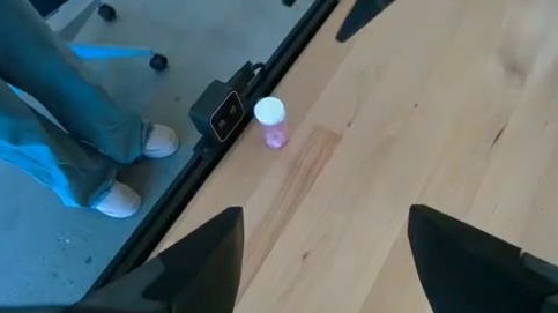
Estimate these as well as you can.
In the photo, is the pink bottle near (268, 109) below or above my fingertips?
Above.
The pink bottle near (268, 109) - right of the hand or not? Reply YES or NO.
NO.
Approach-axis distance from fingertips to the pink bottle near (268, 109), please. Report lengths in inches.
About 9.7 inches.
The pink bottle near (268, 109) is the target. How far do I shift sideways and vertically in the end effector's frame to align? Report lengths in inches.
1.5 inches to the left, 0.9 inches down.
